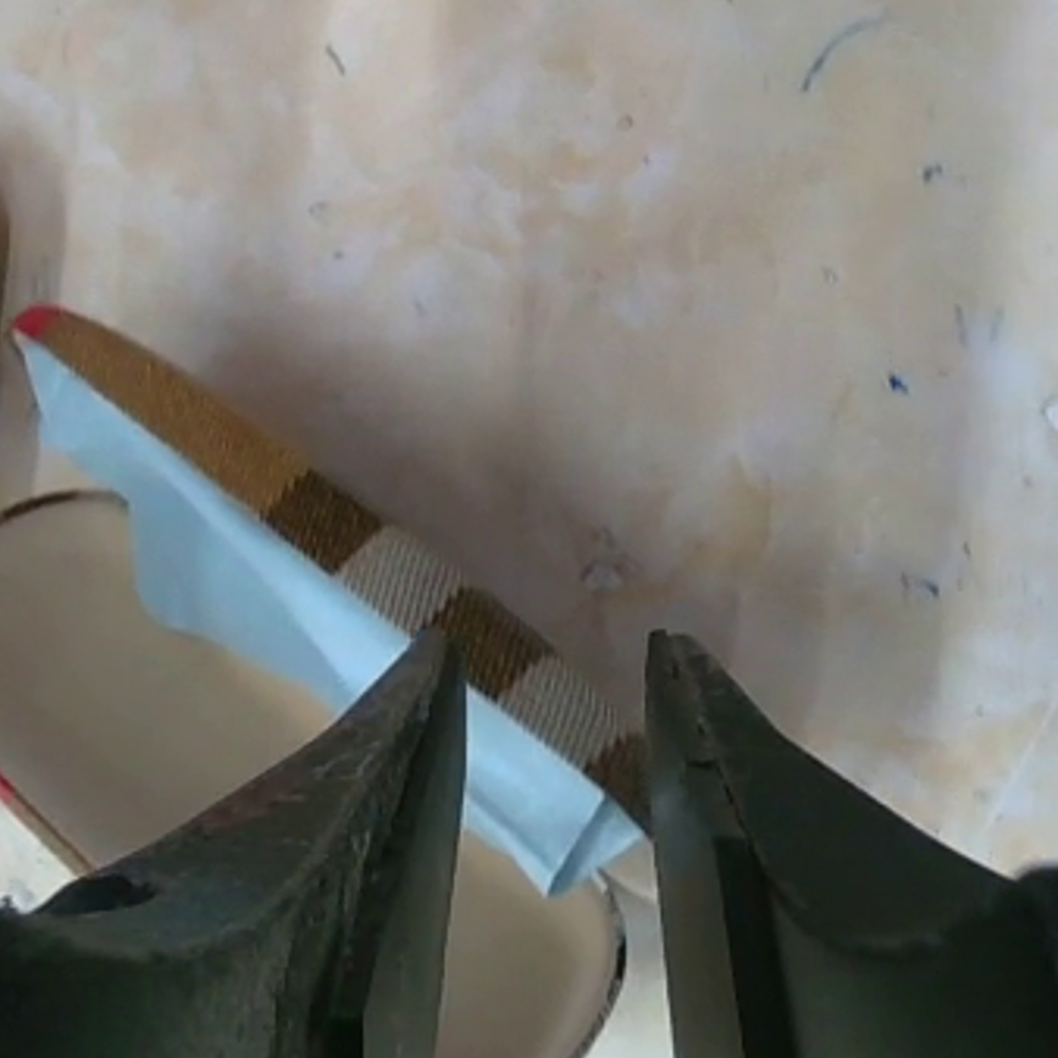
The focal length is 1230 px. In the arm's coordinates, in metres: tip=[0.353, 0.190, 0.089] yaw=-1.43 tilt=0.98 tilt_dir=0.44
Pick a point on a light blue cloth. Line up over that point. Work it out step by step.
Light blue cloth: at (226, 580)
Where the gripper would land: (735, 621)
Offset right in the image ≈ -0.092 m
Offset up in the image ≈ 0.006 m
Image right, in the arm's axes = (cos(yaw), sin(yaw)) = (cos(-1.43), sin(-1.43)) = (0.140, -0.990)
Image up, in the arm's axes = (-sin(yaw), cos(yaw)) = (0.990, 0.140)
Move = offset right * image right + offset up * image up = -0.092 * (0.140, -0.990) + 0.006 * (0.990, 0.140) = (-0.007, 0.092) m
Goal = tip + move = (0.353, 0.190) + (-0.007, 0.092) = (0.346, 0.282) m
Distance to move = sqrt((-0.007)^2 + 0.092^2) = 0.092 m
Lined up before moving (within 0.02 m)? 0.092 >= 0.02, so no
